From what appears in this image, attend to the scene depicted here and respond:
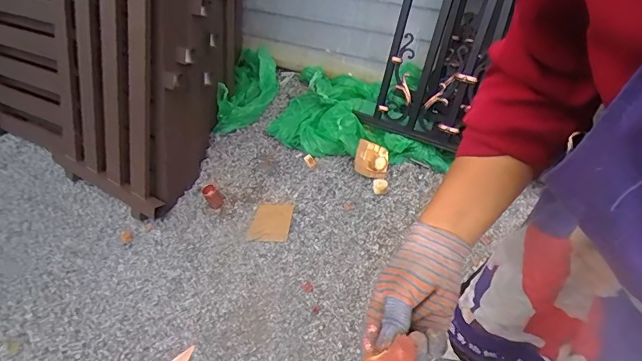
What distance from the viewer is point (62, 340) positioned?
1.178 meters

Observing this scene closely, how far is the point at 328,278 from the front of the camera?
48.40 inches

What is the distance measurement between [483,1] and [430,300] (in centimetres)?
137.3

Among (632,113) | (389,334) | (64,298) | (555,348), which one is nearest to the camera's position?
(632,113)

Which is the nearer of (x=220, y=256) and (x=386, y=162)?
(x=220, y=256)

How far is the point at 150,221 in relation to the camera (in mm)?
1416

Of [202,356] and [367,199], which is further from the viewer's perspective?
[367,199]

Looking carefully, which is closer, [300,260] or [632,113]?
[632,113]

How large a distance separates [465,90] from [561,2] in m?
1.146

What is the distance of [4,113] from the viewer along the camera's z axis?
5.423 ft

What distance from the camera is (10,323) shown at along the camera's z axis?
1225 millimetres

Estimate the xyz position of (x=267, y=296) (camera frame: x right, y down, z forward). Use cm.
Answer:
(-16.7, 36.0, 121.2)

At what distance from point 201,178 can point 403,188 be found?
2.512ft

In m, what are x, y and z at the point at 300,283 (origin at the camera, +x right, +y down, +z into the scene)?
(-0.066, 0.324, 1.227)

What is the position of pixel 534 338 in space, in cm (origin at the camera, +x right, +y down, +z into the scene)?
(28.3, 20.9, 51.7)

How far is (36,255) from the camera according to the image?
1.344 meters

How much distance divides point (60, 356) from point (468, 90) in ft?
5.007

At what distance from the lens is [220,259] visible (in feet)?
4.293

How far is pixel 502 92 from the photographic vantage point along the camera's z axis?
0.365 meters

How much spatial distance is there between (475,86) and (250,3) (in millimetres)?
1149

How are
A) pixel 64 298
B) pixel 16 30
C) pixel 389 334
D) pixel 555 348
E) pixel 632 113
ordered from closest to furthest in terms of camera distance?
pixel 632 113, pixel 389 334, pixel 555 348, pixel 64 298, pixel 16 30

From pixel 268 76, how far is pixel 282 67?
0.268 feet

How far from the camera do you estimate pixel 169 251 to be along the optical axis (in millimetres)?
1340
